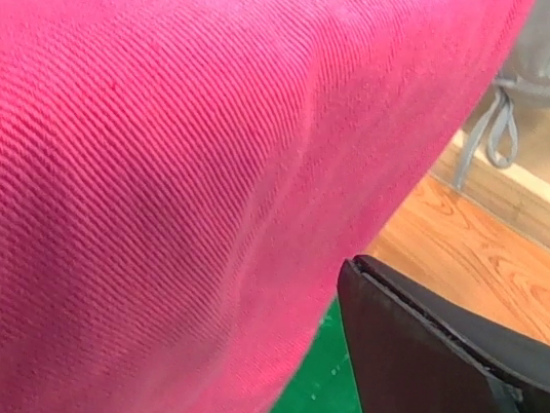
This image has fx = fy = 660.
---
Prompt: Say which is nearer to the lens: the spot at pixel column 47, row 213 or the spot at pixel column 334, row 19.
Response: the spot at pixel column 47, row 213

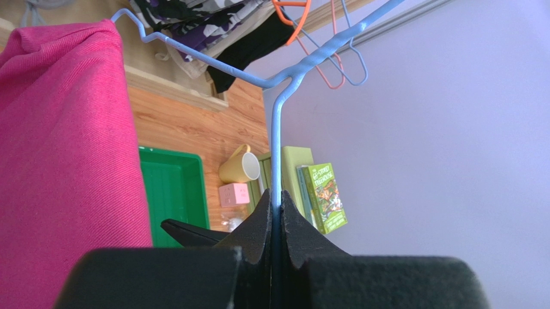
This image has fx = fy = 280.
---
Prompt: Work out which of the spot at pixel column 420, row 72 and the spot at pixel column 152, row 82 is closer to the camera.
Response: the spot at pixel column 152, row 82

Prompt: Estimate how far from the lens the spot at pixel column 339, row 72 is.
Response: 41.2 in

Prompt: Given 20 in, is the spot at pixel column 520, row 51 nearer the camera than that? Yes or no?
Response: no

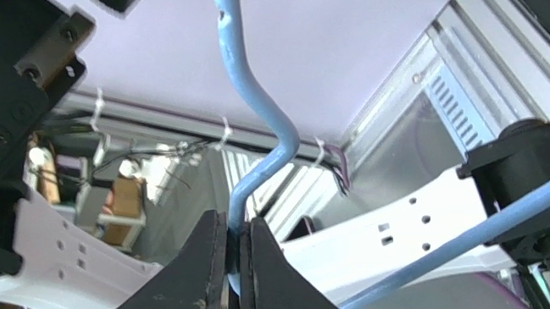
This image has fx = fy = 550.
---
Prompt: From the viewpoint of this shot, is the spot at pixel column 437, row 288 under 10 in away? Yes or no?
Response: no

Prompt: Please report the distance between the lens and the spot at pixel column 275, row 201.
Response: 35.3 in

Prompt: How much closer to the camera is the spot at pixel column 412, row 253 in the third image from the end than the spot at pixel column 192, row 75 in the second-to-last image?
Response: 4.2 in

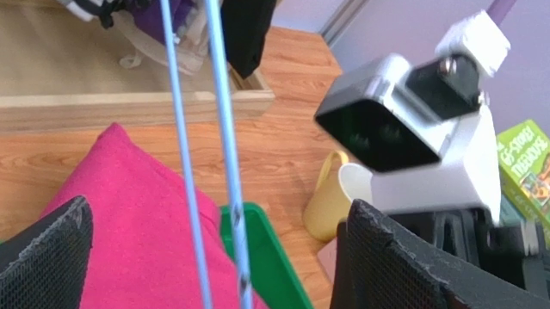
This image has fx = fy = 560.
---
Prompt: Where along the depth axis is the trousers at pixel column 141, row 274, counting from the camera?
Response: 21.3 in

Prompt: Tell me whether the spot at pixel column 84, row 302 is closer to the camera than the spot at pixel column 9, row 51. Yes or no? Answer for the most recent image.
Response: yes

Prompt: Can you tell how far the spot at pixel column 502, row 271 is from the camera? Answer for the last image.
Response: 7.4 in

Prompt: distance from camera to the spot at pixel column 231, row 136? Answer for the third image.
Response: 26.8 in

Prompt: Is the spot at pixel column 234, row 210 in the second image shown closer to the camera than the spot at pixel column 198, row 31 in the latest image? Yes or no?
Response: no

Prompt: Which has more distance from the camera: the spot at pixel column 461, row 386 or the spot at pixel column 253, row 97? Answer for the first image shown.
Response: the spot at pixel column 253, row 97

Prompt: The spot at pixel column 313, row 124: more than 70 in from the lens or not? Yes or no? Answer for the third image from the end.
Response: no

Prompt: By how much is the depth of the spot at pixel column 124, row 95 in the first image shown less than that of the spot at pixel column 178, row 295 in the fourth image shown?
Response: 17.8 in

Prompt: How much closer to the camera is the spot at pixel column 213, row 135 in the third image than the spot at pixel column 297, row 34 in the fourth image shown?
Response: 19.0 in

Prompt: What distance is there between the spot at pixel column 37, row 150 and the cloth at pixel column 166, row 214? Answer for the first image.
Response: 1.1 in

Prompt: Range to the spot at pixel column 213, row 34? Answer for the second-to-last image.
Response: 23.3 in

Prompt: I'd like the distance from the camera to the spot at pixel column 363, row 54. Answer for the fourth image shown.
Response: 46.3 in

